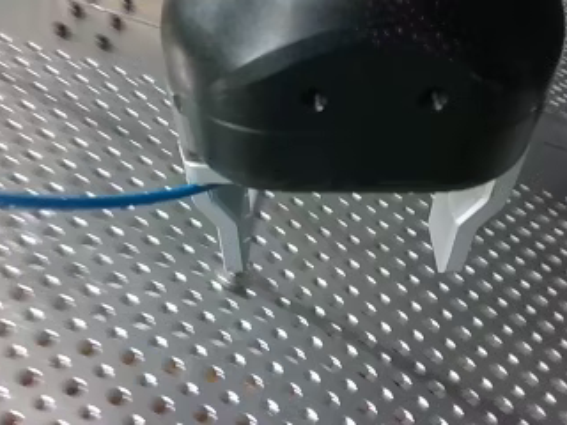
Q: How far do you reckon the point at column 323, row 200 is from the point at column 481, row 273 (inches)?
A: 4.6 inches
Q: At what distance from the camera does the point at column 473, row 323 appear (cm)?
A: 33.1 centimetres
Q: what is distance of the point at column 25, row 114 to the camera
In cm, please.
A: 35.0 centimetres
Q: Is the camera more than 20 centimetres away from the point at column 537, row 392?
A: Yes
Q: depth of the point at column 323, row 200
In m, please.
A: 0.364 metres
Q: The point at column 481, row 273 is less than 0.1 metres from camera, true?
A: No
